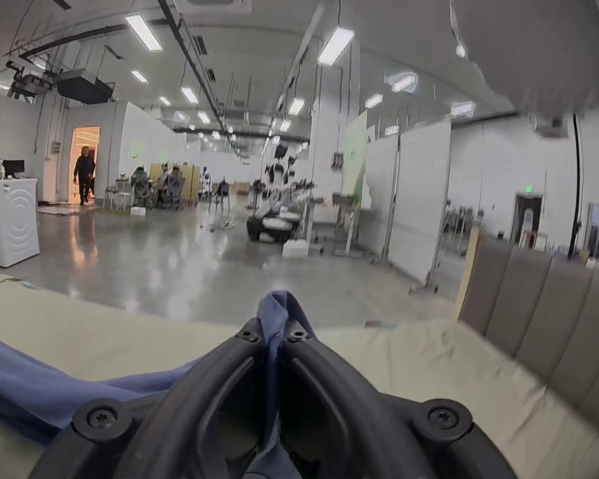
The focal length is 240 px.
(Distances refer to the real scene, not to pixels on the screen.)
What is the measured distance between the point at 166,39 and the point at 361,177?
6.780 metres

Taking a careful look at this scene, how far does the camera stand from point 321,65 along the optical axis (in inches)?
205.05

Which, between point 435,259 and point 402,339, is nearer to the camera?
point 402,339

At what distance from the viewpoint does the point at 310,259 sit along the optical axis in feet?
10.312

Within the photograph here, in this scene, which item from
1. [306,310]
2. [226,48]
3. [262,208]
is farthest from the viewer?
[226,48]

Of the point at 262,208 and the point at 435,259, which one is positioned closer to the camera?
the point at 435,259

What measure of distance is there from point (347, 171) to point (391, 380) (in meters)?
3.765

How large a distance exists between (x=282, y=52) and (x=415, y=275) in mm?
7205

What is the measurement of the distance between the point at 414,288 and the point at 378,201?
154.5 centimetres

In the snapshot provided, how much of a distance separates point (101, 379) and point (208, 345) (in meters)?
0.294

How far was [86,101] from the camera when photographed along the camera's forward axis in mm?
4229

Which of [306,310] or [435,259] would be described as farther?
[435,259]

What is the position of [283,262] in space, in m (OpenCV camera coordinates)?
(-0.196, 0.281, 2.888)

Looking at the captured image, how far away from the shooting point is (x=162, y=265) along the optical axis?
88.18 inches

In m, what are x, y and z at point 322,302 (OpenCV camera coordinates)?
(0.197, 0.521, 1.956)

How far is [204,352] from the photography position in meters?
0.535

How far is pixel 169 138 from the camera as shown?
21.907 ft

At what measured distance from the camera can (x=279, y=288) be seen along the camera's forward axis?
2143 millimetres

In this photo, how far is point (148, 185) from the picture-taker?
5241 millimetres

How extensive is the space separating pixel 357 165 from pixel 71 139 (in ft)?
26.236

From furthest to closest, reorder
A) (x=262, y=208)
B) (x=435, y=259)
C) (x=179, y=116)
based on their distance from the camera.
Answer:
(x=179, y=116)
(x=262, y=208)
(x=435, y=259)

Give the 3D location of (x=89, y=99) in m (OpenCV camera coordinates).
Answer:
(-5.878, -3.935, 4.190)

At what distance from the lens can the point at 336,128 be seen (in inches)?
219.64
